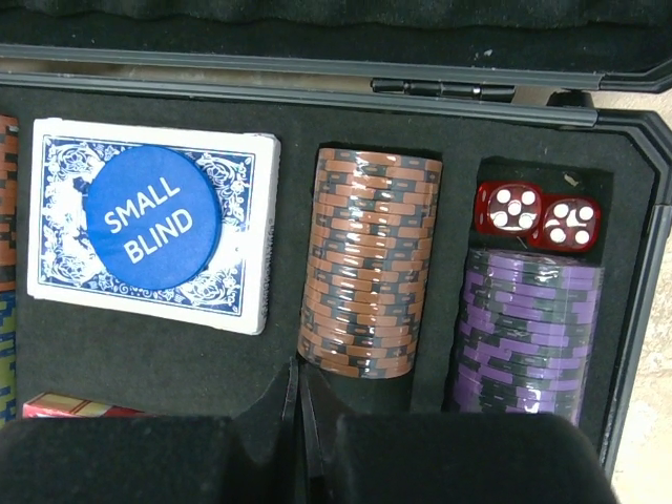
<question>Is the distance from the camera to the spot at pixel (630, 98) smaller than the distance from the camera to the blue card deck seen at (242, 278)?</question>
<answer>no</answer>
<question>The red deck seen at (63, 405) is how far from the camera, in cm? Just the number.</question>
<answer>16.8</answer>
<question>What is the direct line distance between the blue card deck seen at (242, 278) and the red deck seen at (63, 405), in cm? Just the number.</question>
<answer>9.1</answer>
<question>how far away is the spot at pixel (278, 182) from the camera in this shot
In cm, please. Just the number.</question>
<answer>15.3</answer>
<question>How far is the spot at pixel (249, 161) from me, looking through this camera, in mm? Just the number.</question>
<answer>147</answer>
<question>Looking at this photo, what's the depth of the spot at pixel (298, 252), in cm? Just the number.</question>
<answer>15.4</answer>
